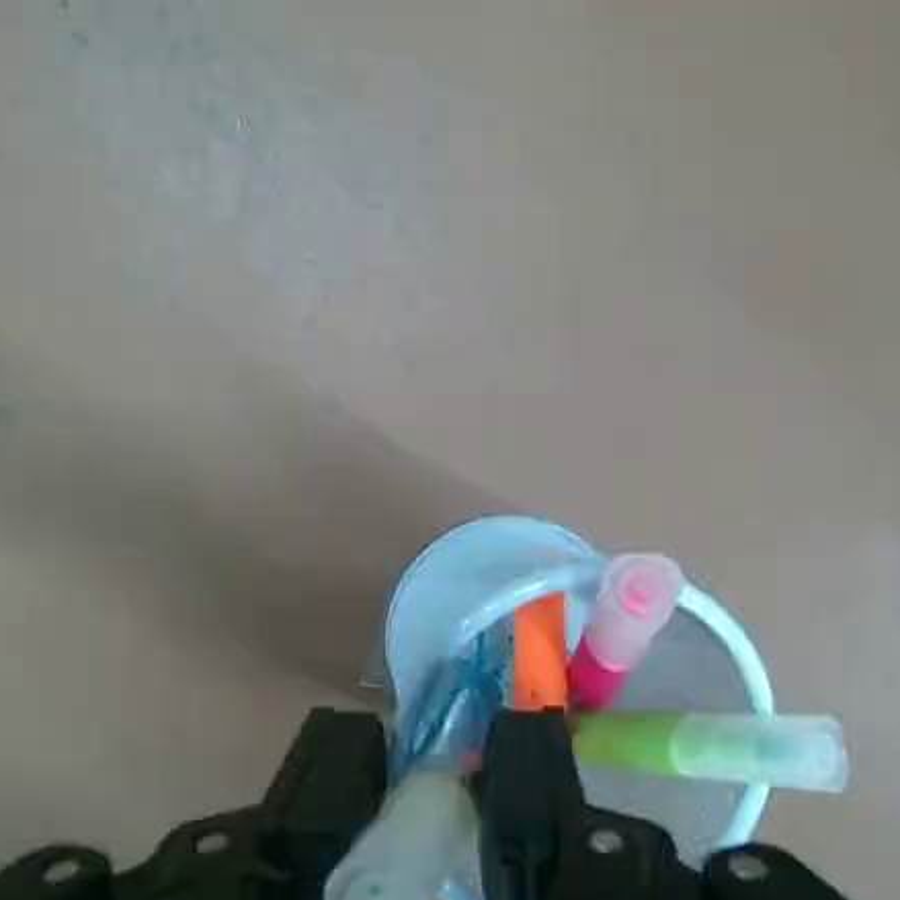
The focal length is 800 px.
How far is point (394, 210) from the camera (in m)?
0.239
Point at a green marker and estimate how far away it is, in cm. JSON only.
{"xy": [775, 749], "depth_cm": 16.1}
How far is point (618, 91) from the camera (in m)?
0.246
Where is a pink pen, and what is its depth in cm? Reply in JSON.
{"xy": [638, 593], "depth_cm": 14.9}
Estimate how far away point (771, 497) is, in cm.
27.4
